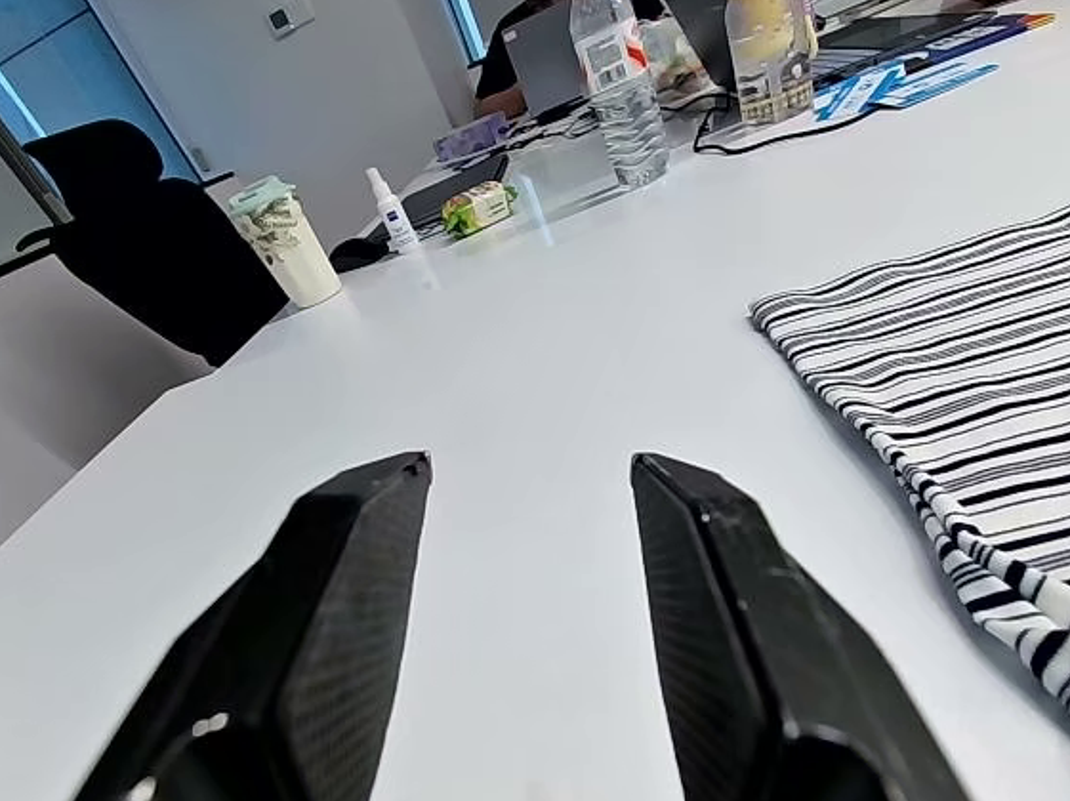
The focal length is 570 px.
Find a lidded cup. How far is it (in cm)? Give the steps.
Pixel: (287, 239)
Opposite edges: (261, 258), (312, 228)
Size in pixels = sqrt((312 - 261)^2 + (258 - 228)^2) = 59 px
Physical size ≈ 7.8 cm
Distance from the camera = focal length * physical size / size in pixels = 570 * 7.8 / 59 = 75.4 cm
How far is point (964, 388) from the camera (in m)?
0.226
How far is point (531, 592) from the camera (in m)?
0.234
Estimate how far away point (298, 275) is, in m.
0.787
